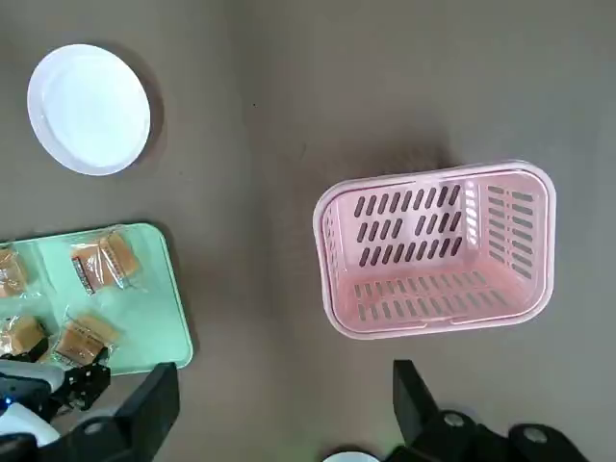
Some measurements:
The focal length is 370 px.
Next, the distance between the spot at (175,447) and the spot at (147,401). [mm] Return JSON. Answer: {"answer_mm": 726}
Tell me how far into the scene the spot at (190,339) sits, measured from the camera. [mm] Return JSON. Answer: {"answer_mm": 650}
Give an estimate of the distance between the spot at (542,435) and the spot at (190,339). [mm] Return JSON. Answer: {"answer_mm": 635}
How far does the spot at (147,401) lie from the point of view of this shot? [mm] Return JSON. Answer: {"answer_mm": 114}
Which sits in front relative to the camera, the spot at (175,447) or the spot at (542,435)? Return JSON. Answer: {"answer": "spot at (542,435)"}
